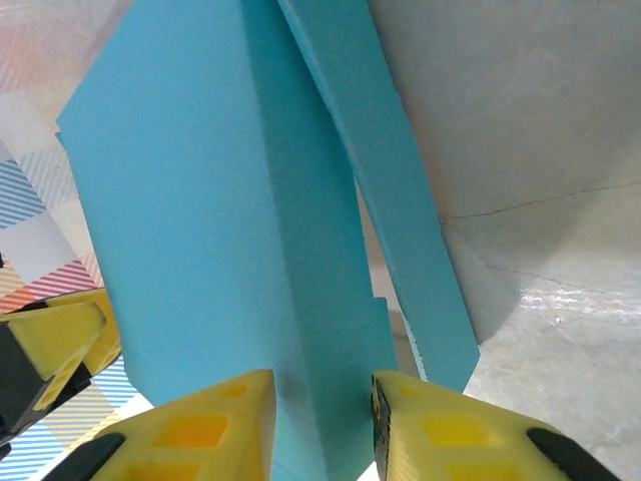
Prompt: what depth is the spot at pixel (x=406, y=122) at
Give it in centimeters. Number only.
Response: 9.9

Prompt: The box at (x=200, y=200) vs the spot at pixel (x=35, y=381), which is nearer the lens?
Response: box at (x=200, y=200)

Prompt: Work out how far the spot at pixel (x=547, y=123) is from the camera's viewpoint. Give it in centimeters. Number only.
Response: 8.1

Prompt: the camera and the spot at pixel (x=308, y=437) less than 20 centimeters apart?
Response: yes

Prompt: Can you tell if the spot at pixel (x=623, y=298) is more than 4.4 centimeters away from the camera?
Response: yes

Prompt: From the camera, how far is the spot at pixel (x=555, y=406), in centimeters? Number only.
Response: 11.6

